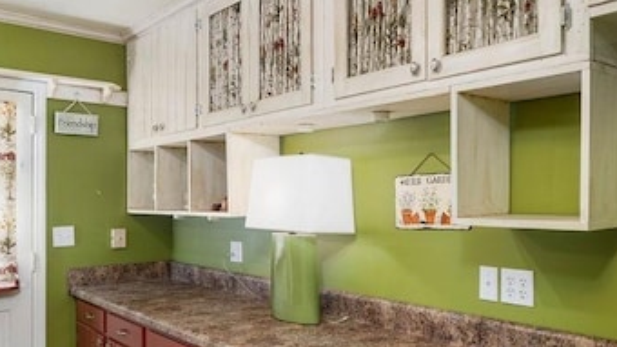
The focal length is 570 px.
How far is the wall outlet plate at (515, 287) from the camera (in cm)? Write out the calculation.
Edges: (517, 269), (517, 305)
True span: about 11.9 cm
Apparent span = 305 - 269 = 36 px
Distance from the camera = focal length * true span / apparent span = 570 * 11.9 / 36 = 188.4 cm
